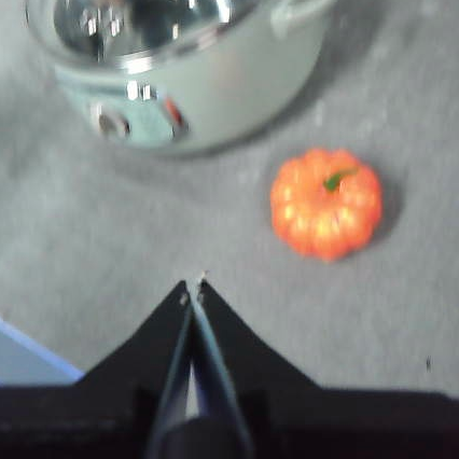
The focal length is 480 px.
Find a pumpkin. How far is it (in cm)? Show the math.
Position in the image: (327, 205)
Edges: (270, 204), (380, 204)
Apparent size = 380 − 270 = 110 px
True size ≈ 7.6 cm
Distance from the camera = focal length × true size / apparent size = 480 × 7.6 / 110 = 33.2 cm
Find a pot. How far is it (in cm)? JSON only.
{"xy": [178, 44], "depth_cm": 34.0}
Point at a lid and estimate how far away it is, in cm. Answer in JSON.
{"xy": [111, 3], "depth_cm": 49.4}
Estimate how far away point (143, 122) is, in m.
0.389
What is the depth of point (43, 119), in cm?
55.6
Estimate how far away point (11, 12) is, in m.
0.679
